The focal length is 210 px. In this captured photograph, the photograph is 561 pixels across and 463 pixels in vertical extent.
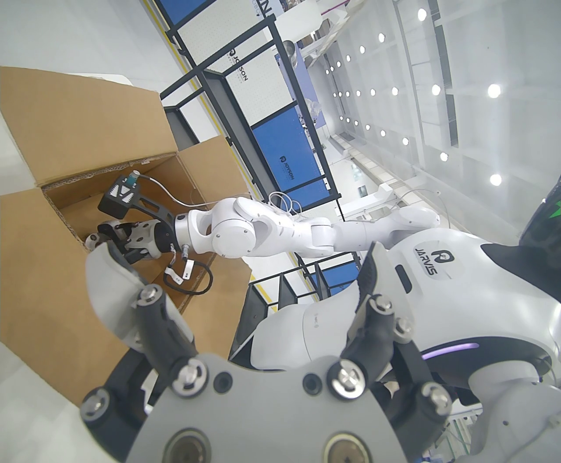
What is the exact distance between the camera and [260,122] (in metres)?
2.85

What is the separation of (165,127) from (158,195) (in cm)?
16.5

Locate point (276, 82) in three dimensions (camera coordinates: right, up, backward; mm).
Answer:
(112, 1923, -2583)

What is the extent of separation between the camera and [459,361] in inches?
11.83

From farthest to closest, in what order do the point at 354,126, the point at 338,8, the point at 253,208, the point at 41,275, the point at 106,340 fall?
the point at 354,126
the point at 338,8
the point at 253,208
the point at 106,340
the point at 41,275

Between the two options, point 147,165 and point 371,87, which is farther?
point 371,87

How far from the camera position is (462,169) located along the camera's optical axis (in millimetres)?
4310

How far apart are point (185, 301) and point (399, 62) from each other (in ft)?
20.62

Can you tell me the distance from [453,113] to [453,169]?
1203mm

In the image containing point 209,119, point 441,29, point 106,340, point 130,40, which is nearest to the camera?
point 106,340

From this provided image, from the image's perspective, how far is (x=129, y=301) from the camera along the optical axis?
0.08 metres

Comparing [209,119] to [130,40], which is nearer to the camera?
[130,40]

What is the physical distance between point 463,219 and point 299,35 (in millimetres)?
5142

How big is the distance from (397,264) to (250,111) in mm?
2978

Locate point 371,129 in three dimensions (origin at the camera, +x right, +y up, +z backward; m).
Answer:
(3.120, 3.185, -6.158)

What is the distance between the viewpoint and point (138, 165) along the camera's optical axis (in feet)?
1.23

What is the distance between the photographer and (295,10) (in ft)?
11.83

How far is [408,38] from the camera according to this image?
12.602ft

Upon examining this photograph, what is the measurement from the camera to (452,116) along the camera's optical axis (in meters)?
4.05

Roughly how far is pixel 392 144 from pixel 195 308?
7052 mm

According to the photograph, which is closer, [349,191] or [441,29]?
[441,29]

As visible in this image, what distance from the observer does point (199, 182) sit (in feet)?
1.61

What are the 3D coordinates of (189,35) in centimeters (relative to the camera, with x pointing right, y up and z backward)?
(-93.8, 239.5, -236.0)
